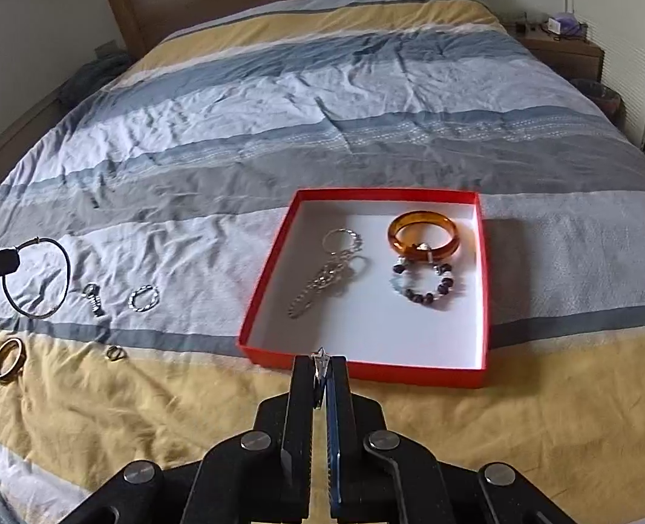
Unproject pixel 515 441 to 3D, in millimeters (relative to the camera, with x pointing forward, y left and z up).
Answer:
(233, -148, -136)

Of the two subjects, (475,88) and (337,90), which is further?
(337,90)

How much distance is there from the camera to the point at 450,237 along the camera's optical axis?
383mm

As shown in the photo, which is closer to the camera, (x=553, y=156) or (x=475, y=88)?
(x=553, y=156)

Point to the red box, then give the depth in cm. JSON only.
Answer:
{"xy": [483, 283], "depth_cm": 30.2}

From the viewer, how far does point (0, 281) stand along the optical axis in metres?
0.519

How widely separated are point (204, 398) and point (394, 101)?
1.960 feet

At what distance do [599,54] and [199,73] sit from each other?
166.9cm

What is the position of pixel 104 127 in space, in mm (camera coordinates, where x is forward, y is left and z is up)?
(951, 664, 415)

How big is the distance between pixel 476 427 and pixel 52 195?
37.16 inches

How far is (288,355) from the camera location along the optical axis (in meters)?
0.296

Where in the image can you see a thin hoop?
(37, 278)

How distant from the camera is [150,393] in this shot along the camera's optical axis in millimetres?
326

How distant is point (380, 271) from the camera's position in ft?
1.229

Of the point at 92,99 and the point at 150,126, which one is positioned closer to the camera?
the point at 150,126

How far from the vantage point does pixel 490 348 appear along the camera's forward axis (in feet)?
0.954

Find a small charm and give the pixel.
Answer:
[321, 359]

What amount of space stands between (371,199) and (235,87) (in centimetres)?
67.3

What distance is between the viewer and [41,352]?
1.261 feet

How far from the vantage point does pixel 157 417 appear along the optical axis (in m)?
0.306
